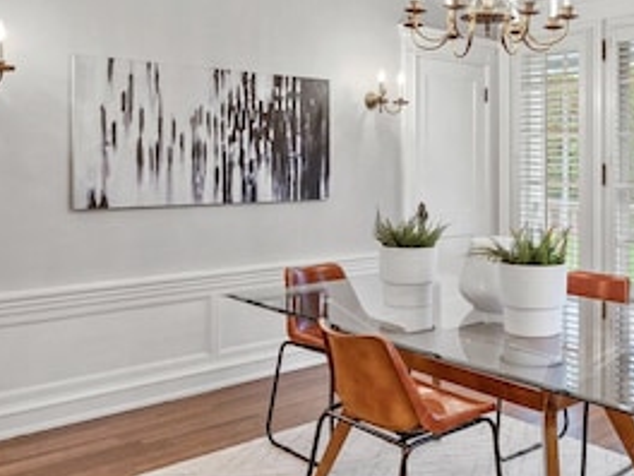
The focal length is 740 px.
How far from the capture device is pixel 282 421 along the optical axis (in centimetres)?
382

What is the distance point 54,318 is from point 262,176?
51.2 inches

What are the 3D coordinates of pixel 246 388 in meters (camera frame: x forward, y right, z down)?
(4.36, -0.37, 0.82)

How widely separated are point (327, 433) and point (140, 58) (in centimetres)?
210

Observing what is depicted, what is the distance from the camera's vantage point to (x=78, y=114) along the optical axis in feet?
12.5

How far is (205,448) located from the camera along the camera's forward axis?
3.55 metres

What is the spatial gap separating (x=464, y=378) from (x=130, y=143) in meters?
2.29

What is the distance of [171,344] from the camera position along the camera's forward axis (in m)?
4.20

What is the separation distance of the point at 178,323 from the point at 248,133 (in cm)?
110

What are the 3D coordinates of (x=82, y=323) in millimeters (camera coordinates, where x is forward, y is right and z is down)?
(3941, -1121, 399)

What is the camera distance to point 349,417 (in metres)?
2.48

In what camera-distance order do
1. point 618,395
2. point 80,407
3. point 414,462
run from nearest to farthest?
1. point 618,395
2. point 414,462
3. point 80,407

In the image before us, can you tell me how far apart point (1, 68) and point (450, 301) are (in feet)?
7.16

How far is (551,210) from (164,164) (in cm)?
265

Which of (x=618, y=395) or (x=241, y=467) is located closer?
(x=618, y=395)

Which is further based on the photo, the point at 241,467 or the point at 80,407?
the point at 80,407

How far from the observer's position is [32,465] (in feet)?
11.4

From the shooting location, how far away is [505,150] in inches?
212

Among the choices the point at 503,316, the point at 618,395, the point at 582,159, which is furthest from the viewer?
the point at 582,159

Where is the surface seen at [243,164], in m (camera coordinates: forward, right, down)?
(4.31, -0.40, -0.43)

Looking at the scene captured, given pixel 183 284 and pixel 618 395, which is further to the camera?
pixel 183 284

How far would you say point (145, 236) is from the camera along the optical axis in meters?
4.08

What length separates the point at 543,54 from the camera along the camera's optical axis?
4997mm
